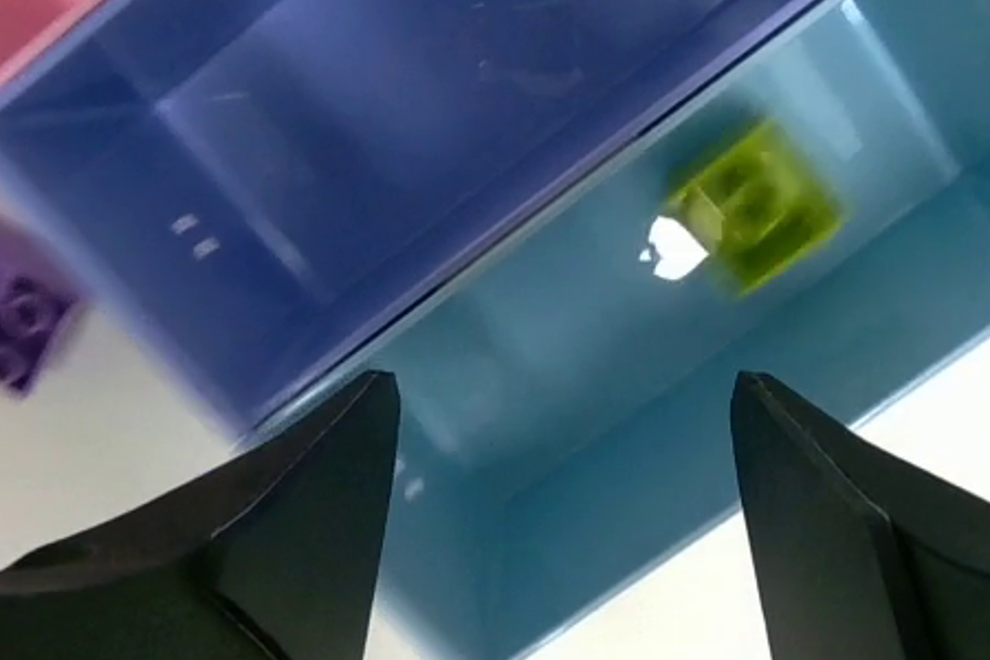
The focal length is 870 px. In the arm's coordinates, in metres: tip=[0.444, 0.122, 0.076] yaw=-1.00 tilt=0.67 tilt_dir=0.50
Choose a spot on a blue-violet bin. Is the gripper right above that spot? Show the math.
Blue-violet bin: at (478, 18)
Where the gripper would land: (547, 289)
Error right in the picture: about -0.017 m
Error up in the picture: about 0.069 m
Picture right, in the arm's axes = (cos(yaw), sin(yaw)) = (cos(-1.00), sin(-1.00)) = (0.540, -0.841)
Picture up, in the arm's axes = (-sin(yaw), cos(yaw)) = (0.841, 0.540)
Move = error right * picture right + error up * picture up = -0.017 * (0.540, -0.841) + 0.069 * (0.841, 0.540) = (0.049, 0.052) m
Target = tip + move = (0.444, 0.122) + (0.049, 0.052) = (0.493, 0.174) m
Distance to move = sqrt(0.049^2 + 0.052^2) = 0.071 m
Lined up (within 0.02 m)? 0.071 >= 0.02, so no
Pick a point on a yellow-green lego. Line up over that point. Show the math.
Yellow-green lego: at (751, 212)
Where the gripper would land: (547, 289)
Error right in the picture: about 0.048 m
Error up in the picture: about 0.023 m
Picture right, in the arm's axes = (cos(yaw), sin(yaw)) = (cos(-1.00), sin(-1.00)) = (0.540, -0.841)
Picture up, in the arm's axes = (-sin(yaw), cos(yaw)) = (0.841, 0.540)
Move = error right * picture right + error up * picture up = 0.048 * (0.540, -0.841) + 0.023 * (0.841, 0.540) = (0.045, -0.028) m
Target = tip + move = (0.444, 0.122) + (0.045, -0.028) = (0.489, 0.094) m
Distance to move = sqrt(0.045^2 + (-0.028)^2) = 0.053 m
Lined up to begin with (within 0.02 m)? 0.053 >= 0.02, so no
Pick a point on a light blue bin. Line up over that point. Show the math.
Light blue bin: at (916, 282)
Where the gripper would land: (547, 289)
Error right in the picture: about 0.084 m
Error up in the picture: about 0.008 m
Picture right, in the arm's axes = (cos(yaw), sin(yaw)) = (cos(-1.00), sin(-1.00)) = (0.540, -0.841)
Picture up, in the arm's axes = (-sin(yaw), cos(yaw)) = (0.841, 0.540)
Move = error right * picture right + error up * picture up = 0.084 * (0.540, -0.841) + 0.008 * (0.841, 0.540) = (0.052, -0.066) m
Target = tip + move = (0.444, 0.122) + (0.052, -0.066) = (0.496, 0.056) m
Distance to move = sqrt(0.052^2 + (-0.066)^2) = 0.084 m
Lined up to begin with (within 0.02 m)? 0.084 >= 0.02, so no
